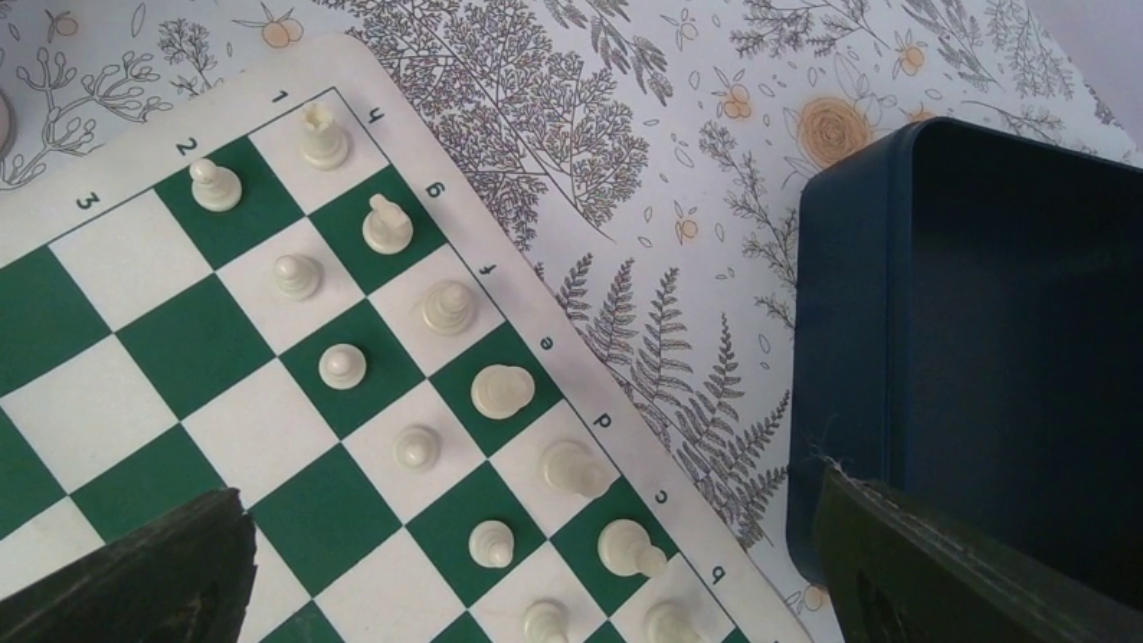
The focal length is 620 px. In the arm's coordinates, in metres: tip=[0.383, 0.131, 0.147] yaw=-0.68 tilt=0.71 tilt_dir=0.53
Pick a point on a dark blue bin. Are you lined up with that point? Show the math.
Dark blue bin: pixel (988, 356)
Where the gripper would land if it went straight down: (448, 474)
Error right in the picture ≈ 0.253 m
Error up in the picture ≈ 0.048 m
Picture right, in the arm's axes = (cos(yaw), sin(yaw)) = (cos(-0.68), sin(-0.68)) = (0.778, -0.629)
Picture up, in the arm's axes = (-sin(yaw), cos(yaw)) = (0.629, 0.778)
Move = error right * picture right + error up * picture up = 0.253 * (0.778, -0.629) + 0.048 * (0.629, 0.778) = (0.227, -0.122) m
Goal = tip + move = (0.383, 0.131) + (0.227, -0.122) = (0.610, 0.009) m
Length of the move = sqrt(0.227^2 + (-0.122)^2) = 0.258 m
Lined up (within 0.02 m)? 0.258 >= 0.02, so no
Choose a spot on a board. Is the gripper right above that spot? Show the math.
Board: pixel (182, 384)
Where the gripper would land if it went straight down: (448, 474)
Error right in the picture ≈ -0.090 m
Error up in the picture ≈ 0.030 m
Picture right, in the arm's axes = (cos(yaw), sin(yaw)) = (cos(-0.68), sin(-0.68)) = (0.778, -0.629)
Picture up, in the arm's axes = (-sin(yaw), cos(yaw)) = (0.629, 0.778)
Move = error right * picture right + error up * picture up = -0.090 * (0.778, -0.629) + 0.030 * (0.629, 0.778) = (-0.051, 0.080) m
Goal = tip + move = (0.383, 0.131) + (-0.051, 0.080) = (0.332, 0.211) m
Length of the move = sqrt((-0.051)^2 + 0.080^2) = 0.095 m
Lined up (within 0.02 m)? 0.095 >= 0.02, so no
